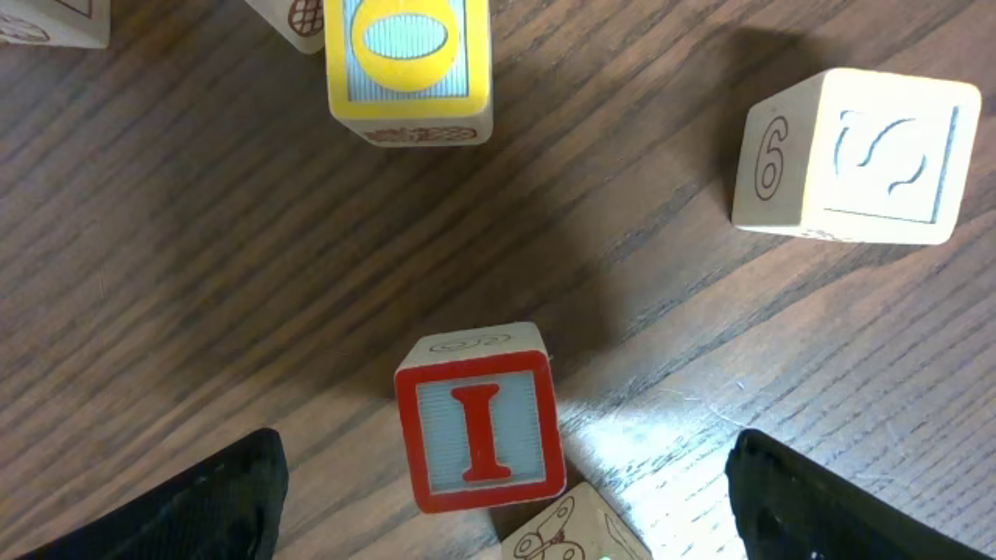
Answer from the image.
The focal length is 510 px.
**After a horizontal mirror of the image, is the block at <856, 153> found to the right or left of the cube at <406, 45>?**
left

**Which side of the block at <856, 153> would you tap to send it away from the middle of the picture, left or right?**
left

